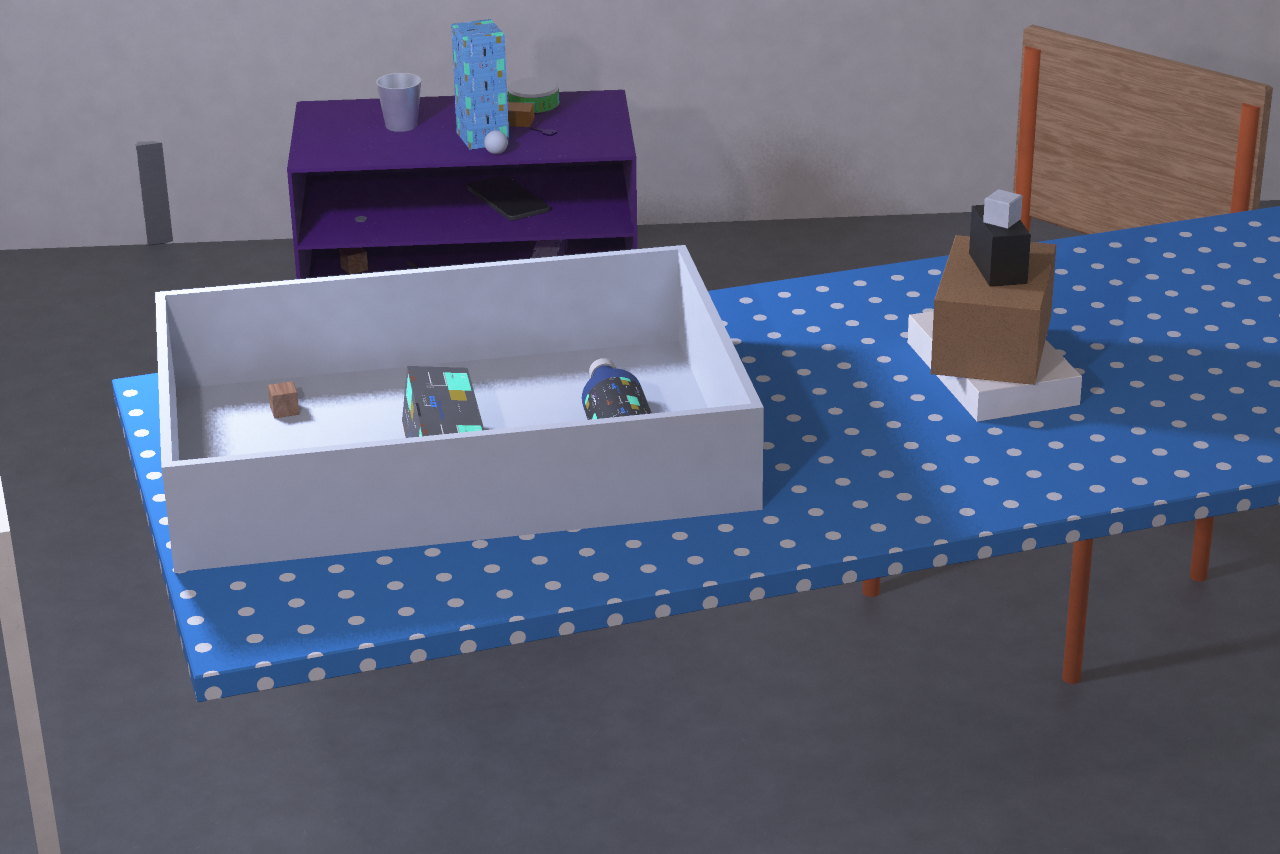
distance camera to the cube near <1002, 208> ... 2.71 meters
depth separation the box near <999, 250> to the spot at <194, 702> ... 1.08 meters
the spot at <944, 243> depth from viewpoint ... 5.21 meters
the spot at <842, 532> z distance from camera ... 2.53 meters
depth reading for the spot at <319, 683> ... 3.83 meters
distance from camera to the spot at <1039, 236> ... 5.24 meters
